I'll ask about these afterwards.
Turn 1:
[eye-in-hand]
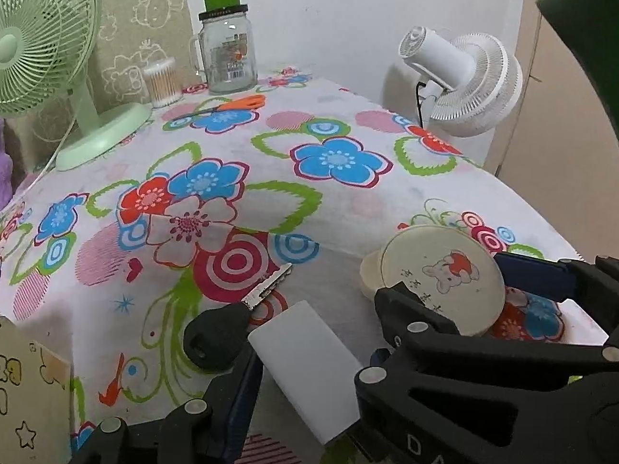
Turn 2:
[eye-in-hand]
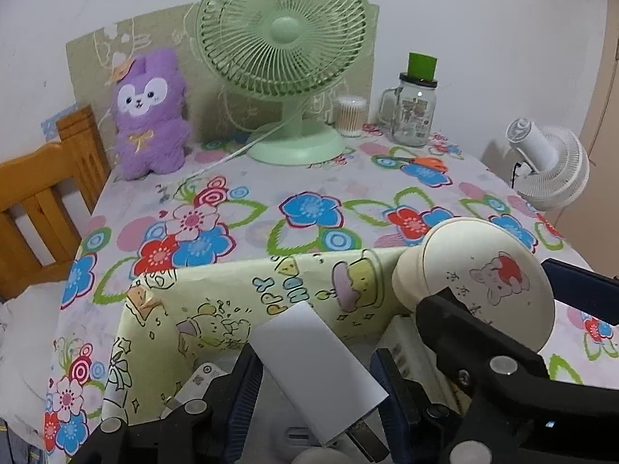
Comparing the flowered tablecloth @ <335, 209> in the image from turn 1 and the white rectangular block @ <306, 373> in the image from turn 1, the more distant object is the flowered tablecloth.
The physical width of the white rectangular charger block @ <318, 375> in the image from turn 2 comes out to twenty-five millimetres.
